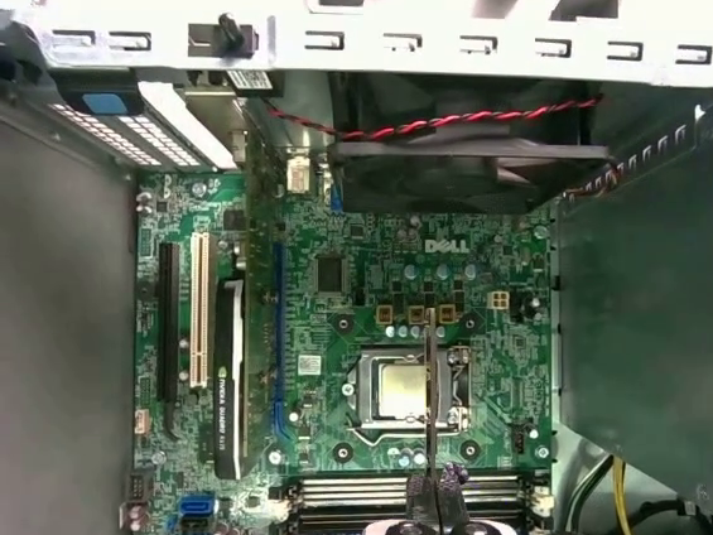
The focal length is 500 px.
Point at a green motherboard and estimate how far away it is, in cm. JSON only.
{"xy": [284, 304], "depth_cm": 29.1}
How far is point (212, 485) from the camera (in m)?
0.287
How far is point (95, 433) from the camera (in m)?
0.253
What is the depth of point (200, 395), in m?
0.289
